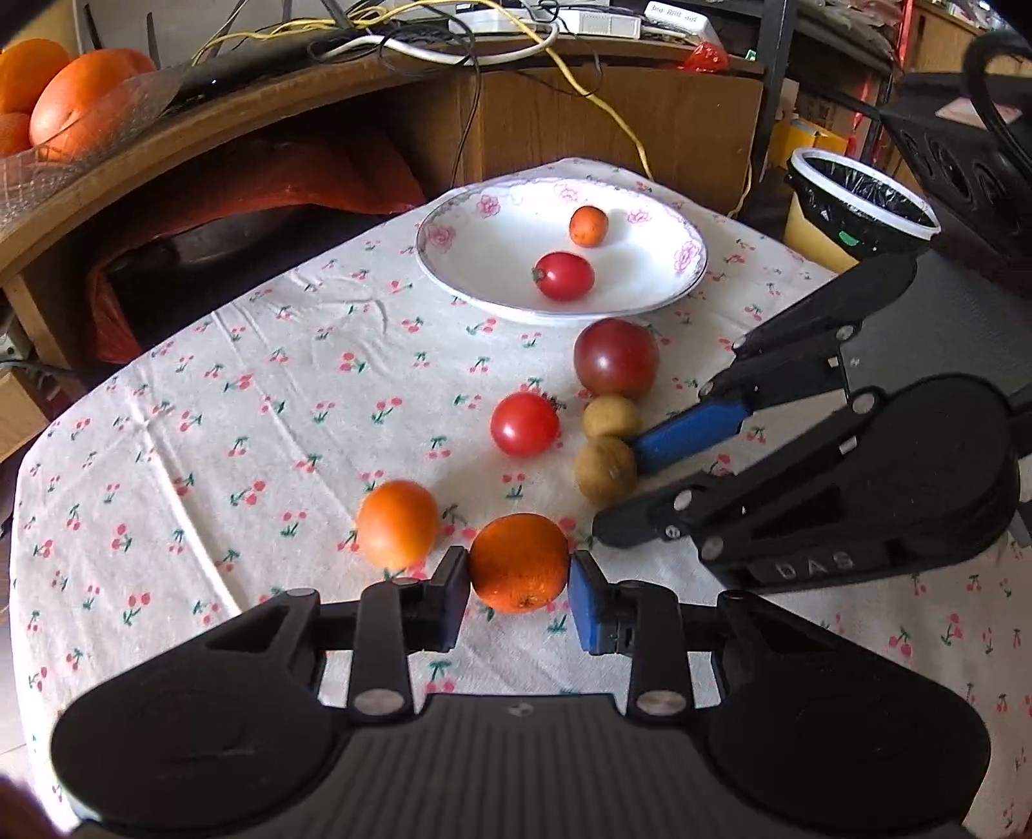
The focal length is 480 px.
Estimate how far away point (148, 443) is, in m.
0.205
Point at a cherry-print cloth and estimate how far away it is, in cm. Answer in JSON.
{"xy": [206, 485], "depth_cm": 19.3}
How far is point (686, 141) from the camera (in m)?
0.461
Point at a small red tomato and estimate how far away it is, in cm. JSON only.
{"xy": [564, 278], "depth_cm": 25.4}
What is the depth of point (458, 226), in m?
0.301
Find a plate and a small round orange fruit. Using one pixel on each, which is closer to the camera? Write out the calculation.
Plate: pixel (482, 242), depth ≈ 30.2 cm
Small round orange fruit: pixel (521, 554), depth ≈ 14.4 cm
Comparison: 14.4 < 30.2
Closer to the camera: small round orange fruit
